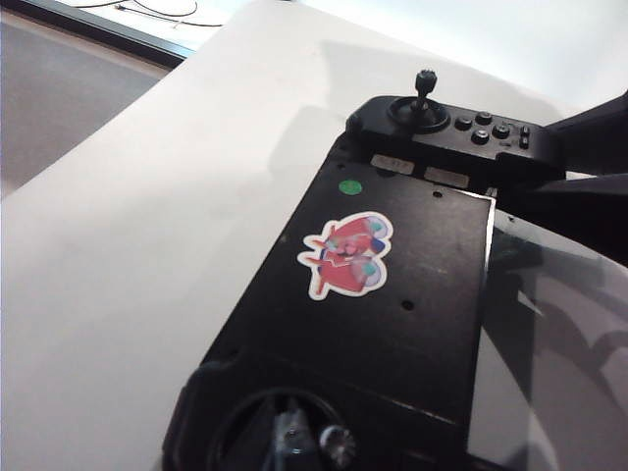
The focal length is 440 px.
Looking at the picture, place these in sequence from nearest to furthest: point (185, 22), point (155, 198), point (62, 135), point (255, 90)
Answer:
point (155, 198)
point (255, 90)
point (62, 135)
point (185, 22)

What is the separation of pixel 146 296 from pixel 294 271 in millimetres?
61

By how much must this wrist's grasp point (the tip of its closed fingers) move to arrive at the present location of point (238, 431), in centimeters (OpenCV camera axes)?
(-1.2, 1.2, 1.9)

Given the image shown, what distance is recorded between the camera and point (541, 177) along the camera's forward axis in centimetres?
20.8

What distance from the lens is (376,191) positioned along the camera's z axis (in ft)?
0.64

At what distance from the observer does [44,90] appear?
1330mm

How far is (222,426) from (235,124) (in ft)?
0.63

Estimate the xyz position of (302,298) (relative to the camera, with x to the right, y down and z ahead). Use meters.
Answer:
(-0.007, 0.021, 0.149)

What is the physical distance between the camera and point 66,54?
1483 mm

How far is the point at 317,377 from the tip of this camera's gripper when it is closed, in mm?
33

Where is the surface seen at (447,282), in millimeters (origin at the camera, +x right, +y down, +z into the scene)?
(45, 16, 160)

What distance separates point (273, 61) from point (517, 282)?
0.23m

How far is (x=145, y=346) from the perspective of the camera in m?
0.16

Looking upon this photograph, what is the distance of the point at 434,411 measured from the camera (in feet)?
0.40

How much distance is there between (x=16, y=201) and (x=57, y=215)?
19 millimetres

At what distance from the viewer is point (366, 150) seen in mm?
220

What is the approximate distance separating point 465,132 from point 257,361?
0.506 feet

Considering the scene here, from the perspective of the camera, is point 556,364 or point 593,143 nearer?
point 556,364

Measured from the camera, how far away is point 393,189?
19.8cm

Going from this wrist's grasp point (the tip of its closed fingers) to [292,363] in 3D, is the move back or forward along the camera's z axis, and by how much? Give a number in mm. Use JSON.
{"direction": "forward", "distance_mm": 35}

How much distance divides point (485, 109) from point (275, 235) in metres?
0.23

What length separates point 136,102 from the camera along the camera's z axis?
0.26m

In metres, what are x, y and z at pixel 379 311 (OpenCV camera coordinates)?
(0.019, 0.025, 0.148)

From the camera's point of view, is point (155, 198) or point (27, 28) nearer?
point (155, 198)

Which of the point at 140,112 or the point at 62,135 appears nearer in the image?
the point at 140,112

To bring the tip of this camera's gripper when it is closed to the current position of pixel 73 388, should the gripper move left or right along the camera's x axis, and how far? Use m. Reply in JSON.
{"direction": "left", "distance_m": 0.071}

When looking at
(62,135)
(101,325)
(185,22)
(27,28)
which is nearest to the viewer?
(101,325)
